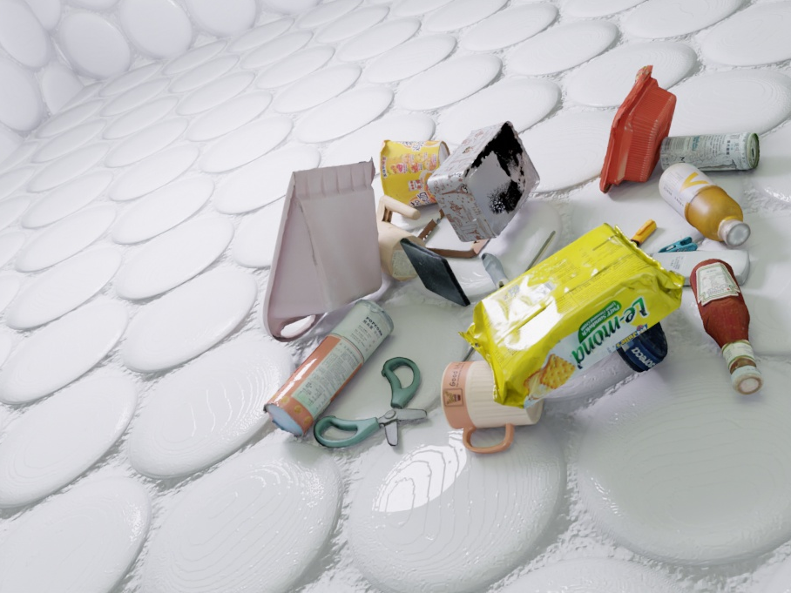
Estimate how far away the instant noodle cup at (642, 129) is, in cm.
130.5
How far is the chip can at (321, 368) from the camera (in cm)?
114.6
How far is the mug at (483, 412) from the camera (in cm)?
97.7
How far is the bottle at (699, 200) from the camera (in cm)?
115.0
